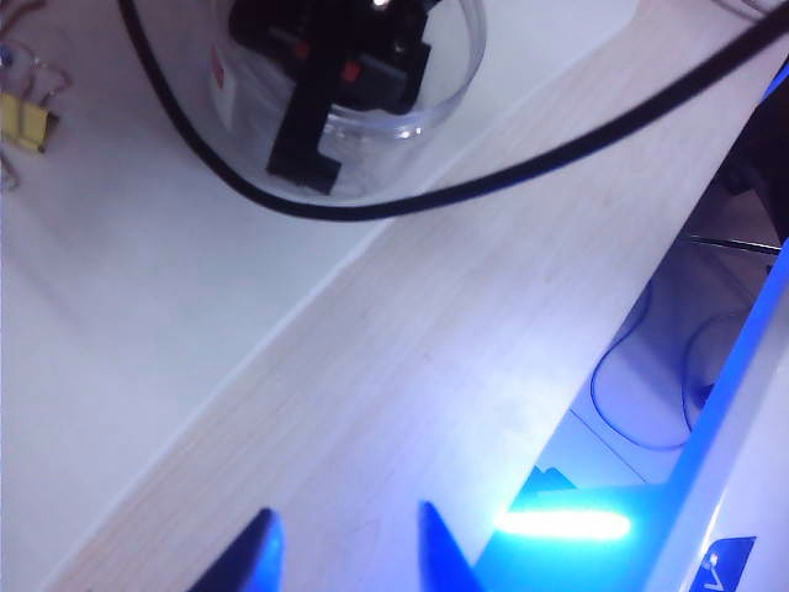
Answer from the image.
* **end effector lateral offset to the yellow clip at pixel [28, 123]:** left by 13.0 cm
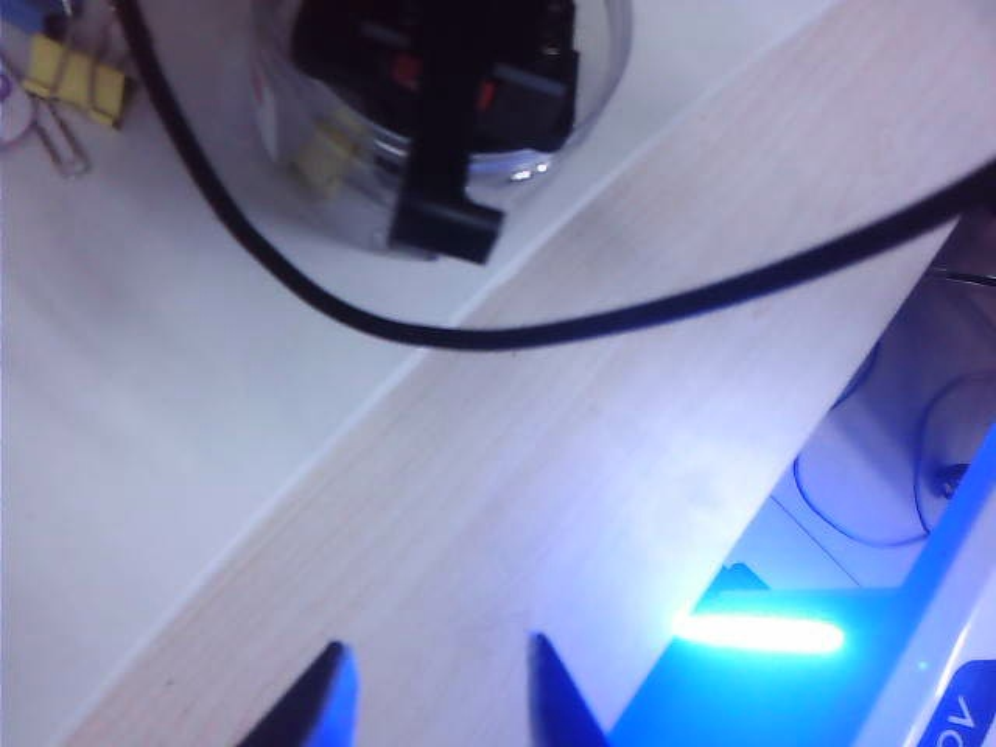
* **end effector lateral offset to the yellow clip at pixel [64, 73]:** left by 11.8 cm
